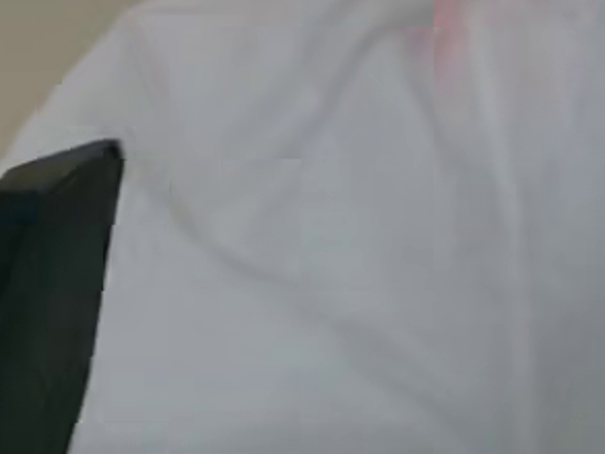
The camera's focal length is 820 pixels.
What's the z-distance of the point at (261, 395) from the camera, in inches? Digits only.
10.1
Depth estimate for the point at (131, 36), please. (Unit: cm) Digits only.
35.6
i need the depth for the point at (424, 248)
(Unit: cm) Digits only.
27.3
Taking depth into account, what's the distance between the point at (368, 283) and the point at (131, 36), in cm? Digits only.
16.7
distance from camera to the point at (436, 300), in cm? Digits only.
26.2
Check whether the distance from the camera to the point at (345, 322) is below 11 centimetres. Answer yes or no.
no
